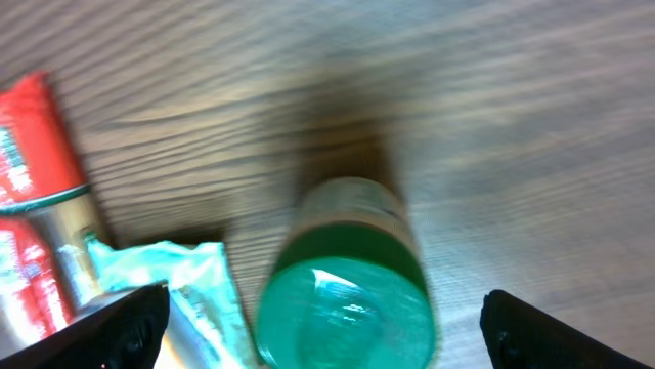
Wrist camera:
Question: Which way, and how far, should the hand shift sideways to be centered on the green cap near x=346, y=297 in cm?
Answer: right: 0.7 cm

